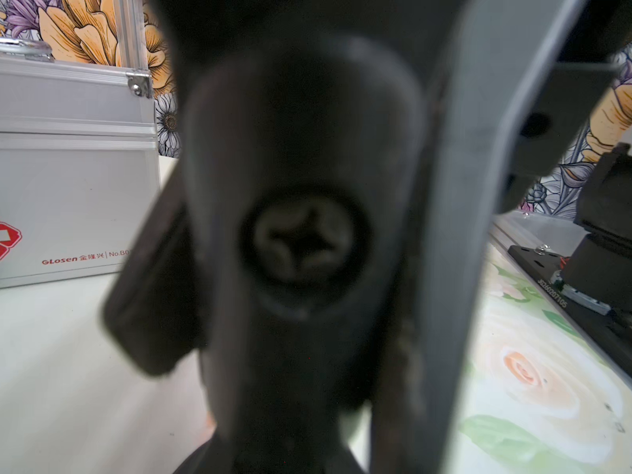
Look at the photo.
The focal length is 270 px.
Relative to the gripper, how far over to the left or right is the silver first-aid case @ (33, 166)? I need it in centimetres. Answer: Left by 18.2cm.
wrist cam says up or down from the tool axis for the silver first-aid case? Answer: Up.
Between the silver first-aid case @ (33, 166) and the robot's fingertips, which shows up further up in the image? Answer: The silver first-aid case @ (33, 166).
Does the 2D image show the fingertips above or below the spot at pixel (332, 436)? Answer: Above.
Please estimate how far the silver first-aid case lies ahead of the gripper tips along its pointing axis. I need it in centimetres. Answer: About 13.2cm.
